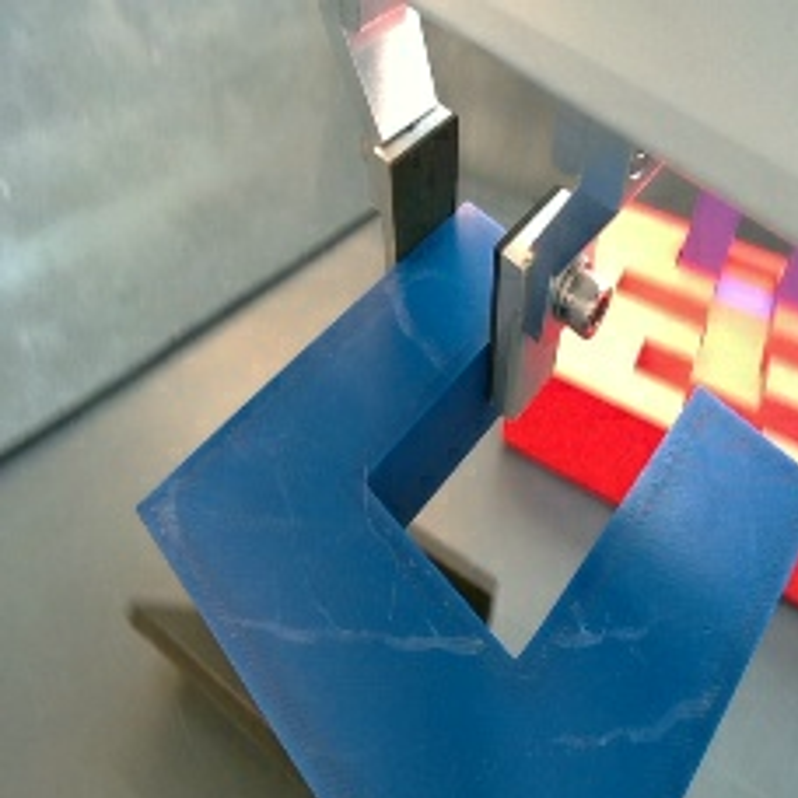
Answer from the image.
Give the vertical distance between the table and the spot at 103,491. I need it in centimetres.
0.0

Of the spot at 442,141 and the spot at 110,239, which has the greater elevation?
spot at 442,141

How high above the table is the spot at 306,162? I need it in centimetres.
4.2

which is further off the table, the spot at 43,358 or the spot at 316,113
spot at 316,113

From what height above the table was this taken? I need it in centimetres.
22.0

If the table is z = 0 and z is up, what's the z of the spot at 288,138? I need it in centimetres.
5.7

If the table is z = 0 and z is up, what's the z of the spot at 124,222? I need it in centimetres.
5.3

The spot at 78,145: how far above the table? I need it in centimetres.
8.3

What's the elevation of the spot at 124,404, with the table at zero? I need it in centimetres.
0.0

